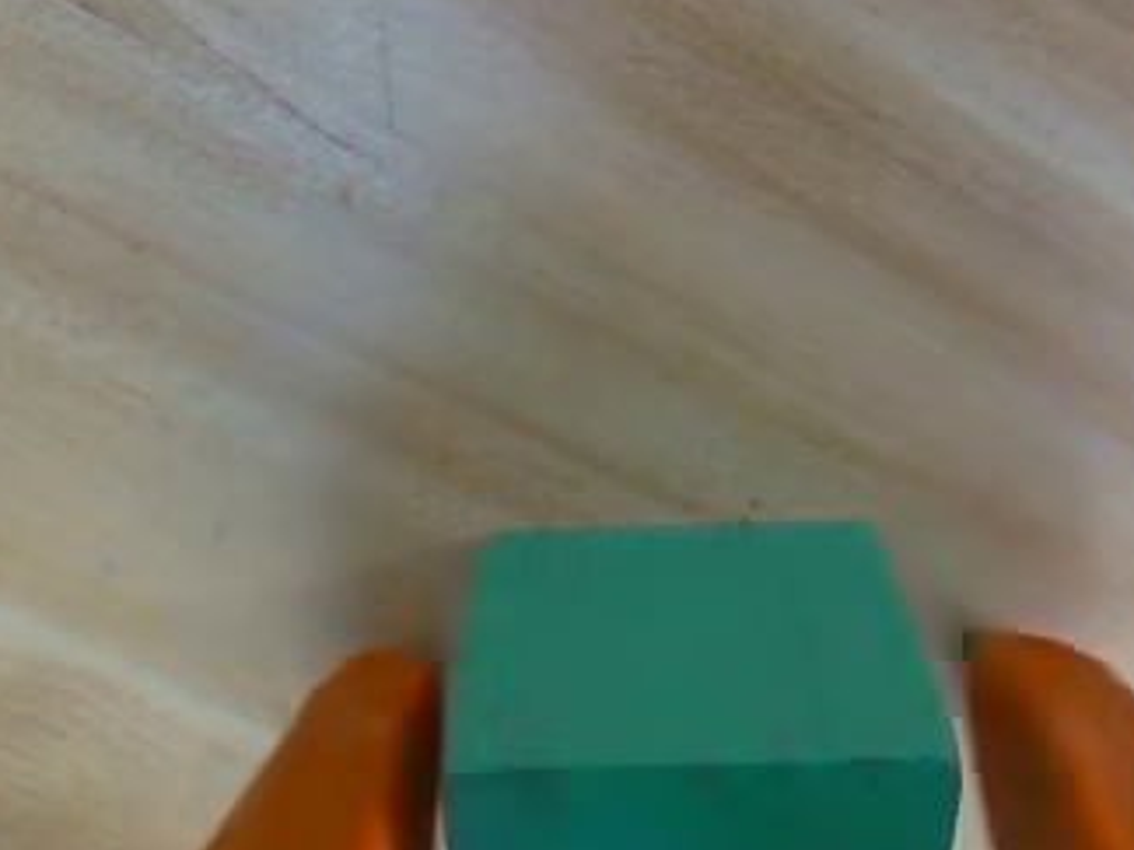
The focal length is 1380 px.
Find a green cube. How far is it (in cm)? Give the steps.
Location: (701, 788)
Edges: (446, 788), (957, 788)
Size in pixels = 957 - 446 = 511 px
Actual size ≈ 4.0 cm
Depth = focal length × actual size / size in pixels = 1380 × 4.0 / 511 = 10.8 cm
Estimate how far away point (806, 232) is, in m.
0.12
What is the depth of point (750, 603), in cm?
12.7
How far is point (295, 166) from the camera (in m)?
0.12
